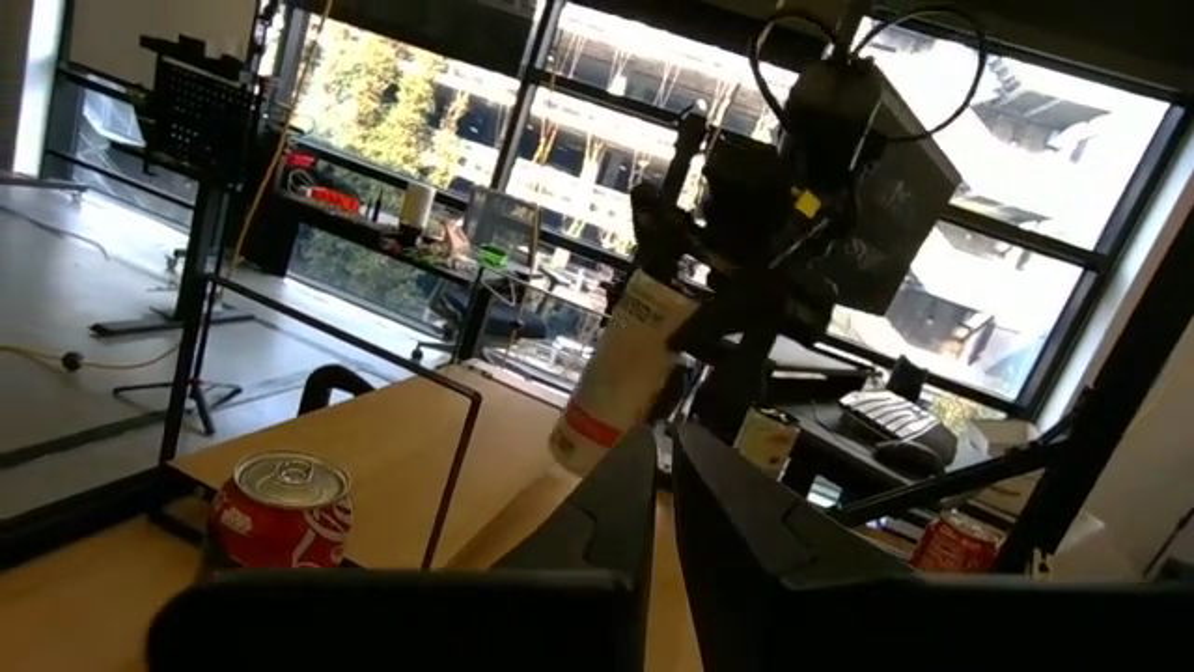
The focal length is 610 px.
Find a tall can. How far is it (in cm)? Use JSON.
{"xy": [631, 363], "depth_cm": 41.5}
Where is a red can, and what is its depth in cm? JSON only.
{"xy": [959, 542], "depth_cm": 58.8}
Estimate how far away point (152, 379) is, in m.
2.314
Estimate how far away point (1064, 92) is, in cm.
289.6
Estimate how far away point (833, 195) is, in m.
0.463
